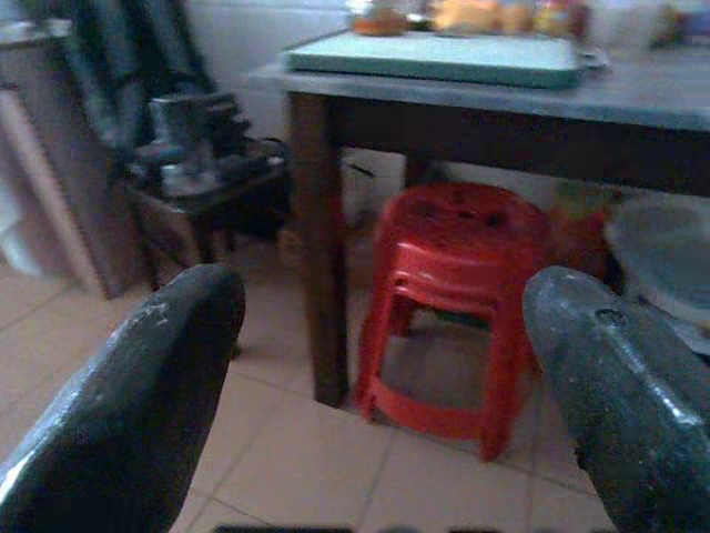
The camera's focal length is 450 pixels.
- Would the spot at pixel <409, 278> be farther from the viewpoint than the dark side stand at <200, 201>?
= Nope.
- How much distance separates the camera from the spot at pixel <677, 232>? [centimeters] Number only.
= 93.6
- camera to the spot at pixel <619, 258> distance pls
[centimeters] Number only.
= 90.1
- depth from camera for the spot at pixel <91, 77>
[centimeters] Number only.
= 93.7
